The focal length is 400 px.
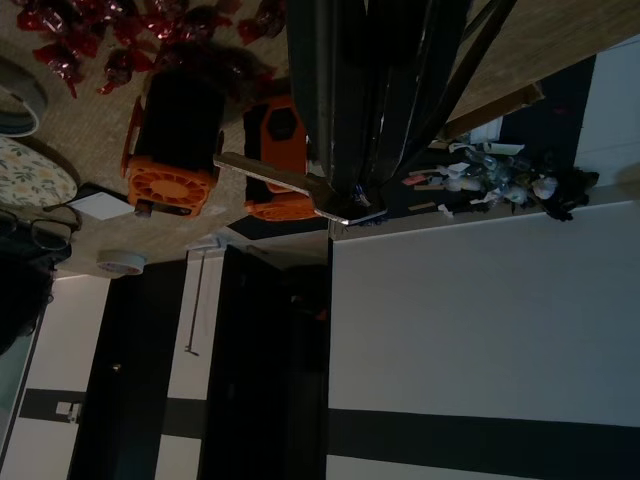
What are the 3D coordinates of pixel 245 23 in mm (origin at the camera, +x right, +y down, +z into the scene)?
(-49, -138, 247)

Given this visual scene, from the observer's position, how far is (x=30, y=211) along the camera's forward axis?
0.52m

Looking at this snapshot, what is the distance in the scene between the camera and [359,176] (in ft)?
0.30

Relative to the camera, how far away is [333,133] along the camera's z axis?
78 millimetres

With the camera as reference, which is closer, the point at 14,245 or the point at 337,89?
the point at 337,89

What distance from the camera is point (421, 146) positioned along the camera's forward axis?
87 mm

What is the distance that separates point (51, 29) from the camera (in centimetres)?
24.3

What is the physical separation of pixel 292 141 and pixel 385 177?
19.9 cm

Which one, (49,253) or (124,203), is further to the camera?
(49,253)

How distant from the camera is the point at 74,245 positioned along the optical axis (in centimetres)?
65.5

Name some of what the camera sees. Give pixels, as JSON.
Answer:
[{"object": "key", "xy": [301, 186]}]

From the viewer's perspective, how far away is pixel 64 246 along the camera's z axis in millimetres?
628

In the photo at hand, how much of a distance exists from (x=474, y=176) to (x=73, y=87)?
1405 millimetres

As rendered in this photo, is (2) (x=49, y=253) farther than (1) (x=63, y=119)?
Yes

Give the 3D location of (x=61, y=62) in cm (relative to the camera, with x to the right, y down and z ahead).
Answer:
(-17.9, -12.4, 26.9)

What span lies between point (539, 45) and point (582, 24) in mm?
24

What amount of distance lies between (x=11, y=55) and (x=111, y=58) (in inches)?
2.84

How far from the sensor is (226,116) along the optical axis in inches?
12.61
